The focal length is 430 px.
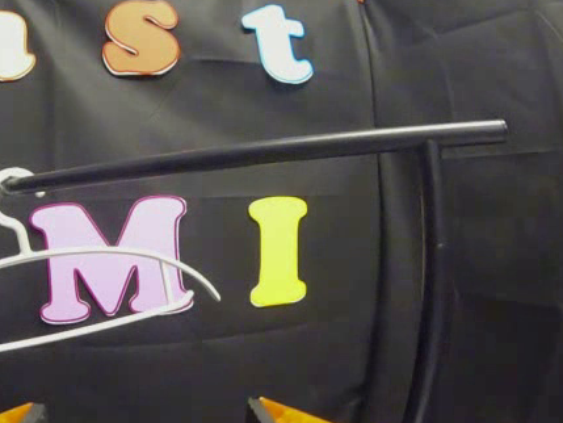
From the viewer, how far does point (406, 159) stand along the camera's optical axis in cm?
119.1

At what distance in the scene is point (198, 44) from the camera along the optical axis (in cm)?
104.0

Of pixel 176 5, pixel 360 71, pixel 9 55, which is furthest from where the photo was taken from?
pixel 360 71

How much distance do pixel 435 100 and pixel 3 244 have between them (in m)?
1.22

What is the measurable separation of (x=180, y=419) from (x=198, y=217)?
566 millimetres

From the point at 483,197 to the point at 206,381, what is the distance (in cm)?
84.2

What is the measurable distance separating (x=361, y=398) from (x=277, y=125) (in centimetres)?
93.2

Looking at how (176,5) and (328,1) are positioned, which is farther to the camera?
(328,1)

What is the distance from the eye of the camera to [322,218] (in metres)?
1.10

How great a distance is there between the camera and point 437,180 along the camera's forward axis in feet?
0.82

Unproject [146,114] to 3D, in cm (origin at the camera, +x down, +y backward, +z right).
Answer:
(-26.4, -93.9, -31.2)

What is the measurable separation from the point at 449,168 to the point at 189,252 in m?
0.72

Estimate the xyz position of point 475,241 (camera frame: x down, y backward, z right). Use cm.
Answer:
(7.7, -97.1, 49.7)

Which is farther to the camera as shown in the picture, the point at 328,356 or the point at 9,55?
the point at 328,356

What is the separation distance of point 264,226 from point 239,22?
67.3 centimetres

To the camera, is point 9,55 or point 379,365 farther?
point 379,365

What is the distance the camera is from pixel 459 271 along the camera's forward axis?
993mm

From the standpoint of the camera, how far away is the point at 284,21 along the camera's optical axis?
3.942 feet

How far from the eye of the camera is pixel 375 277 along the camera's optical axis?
1.17 meters

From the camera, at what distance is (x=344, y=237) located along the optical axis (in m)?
1.13

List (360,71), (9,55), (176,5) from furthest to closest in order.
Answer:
(360,71) → (176,5) → (9,55)

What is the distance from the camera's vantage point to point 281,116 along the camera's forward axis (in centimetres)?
112.7

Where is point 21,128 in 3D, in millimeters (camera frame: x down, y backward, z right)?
(-219, -782, -562)
